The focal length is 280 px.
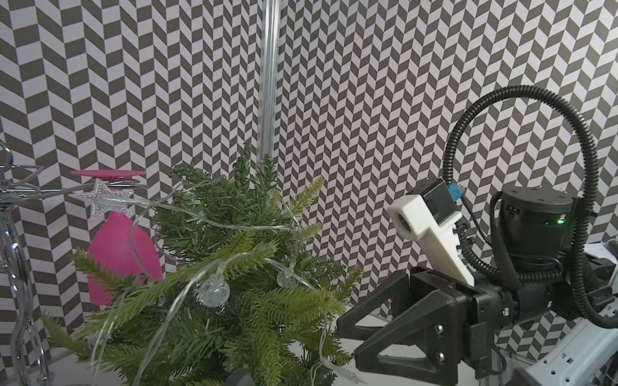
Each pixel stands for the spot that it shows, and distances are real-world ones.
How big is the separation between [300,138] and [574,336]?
70.8 centimetres

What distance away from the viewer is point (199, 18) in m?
0.65

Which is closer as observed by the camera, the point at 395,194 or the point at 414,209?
the point at 414,209

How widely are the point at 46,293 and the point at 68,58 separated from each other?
36.1cm

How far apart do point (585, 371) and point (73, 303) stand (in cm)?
83.8

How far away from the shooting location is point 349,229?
78.3 centimetres

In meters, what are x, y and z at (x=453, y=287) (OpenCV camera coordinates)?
(0.114, 0.070, 0.201)

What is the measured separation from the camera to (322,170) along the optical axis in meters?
0.80

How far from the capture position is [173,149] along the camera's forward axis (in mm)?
672

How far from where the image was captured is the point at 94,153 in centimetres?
55.9

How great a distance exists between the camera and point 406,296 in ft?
0.75

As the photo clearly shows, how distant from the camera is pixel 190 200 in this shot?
27.4cm

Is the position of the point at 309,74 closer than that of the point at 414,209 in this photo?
No

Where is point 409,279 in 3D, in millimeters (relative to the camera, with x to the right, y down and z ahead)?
(92, 74, 240)

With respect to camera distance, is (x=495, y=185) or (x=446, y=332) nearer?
(x=446, y=332)

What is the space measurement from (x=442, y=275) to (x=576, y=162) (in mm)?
548

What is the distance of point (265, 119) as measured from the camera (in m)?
0.86

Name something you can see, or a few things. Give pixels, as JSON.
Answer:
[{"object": "clear string light", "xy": [213, 293]}]
